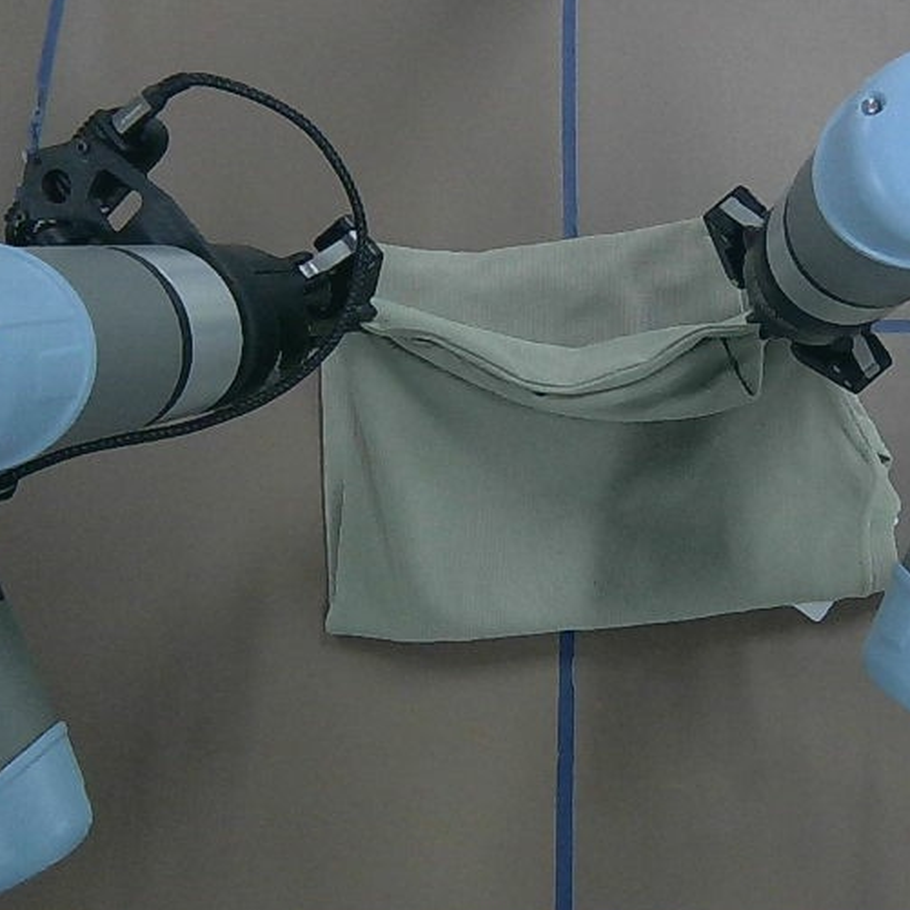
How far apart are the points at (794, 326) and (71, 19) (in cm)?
68.6
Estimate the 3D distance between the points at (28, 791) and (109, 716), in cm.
33.1
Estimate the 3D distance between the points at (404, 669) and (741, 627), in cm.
21.9
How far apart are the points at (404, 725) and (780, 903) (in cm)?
25.4
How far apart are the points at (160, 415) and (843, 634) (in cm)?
47.8
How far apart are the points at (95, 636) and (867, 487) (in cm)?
50.7
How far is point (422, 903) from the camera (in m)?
0.76
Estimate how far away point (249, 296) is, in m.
0.55
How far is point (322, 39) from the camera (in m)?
0.98
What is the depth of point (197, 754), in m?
0.79
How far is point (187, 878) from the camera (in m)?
0.76
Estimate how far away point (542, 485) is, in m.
0.82
